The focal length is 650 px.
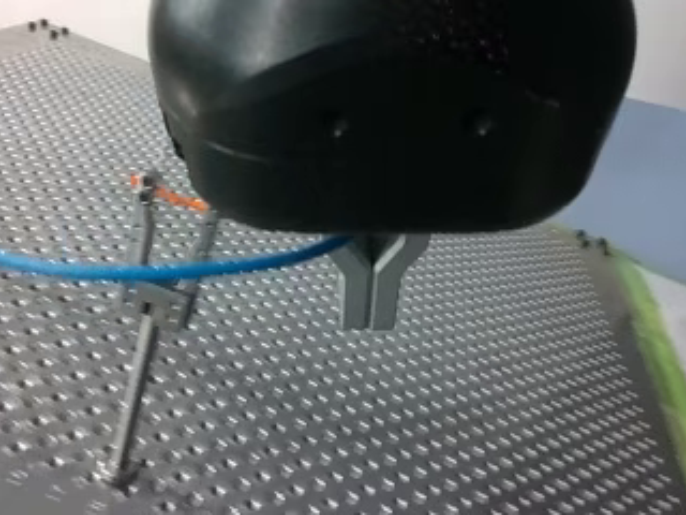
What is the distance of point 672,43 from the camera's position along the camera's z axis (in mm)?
1321

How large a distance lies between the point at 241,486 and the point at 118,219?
0.271 metres

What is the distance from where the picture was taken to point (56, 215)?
1.657ft

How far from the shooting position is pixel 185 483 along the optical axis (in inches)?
13.24

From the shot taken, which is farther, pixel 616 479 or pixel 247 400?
pixel 616 479

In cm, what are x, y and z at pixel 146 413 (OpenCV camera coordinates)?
(-11.3, 8.9, 36.8)

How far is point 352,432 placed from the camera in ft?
1.353

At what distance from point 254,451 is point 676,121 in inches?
43.22

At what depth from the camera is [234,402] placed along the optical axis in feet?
1.329

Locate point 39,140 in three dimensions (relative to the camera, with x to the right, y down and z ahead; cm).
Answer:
(-28.1, -10.8, 59.9)

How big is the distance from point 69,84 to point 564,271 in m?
0.598

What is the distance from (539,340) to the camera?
0.602m

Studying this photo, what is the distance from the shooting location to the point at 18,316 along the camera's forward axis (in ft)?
1.311

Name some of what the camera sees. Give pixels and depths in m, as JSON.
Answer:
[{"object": "post", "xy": [133, 395], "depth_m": 0.301}, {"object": "clip", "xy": [168, 299], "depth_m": 0.272}]

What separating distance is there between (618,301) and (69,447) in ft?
1.982

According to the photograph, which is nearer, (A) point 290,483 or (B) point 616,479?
(A) point 290,483

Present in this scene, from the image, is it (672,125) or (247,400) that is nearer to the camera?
(247,400)

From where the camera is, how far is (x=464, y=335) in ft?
1.842
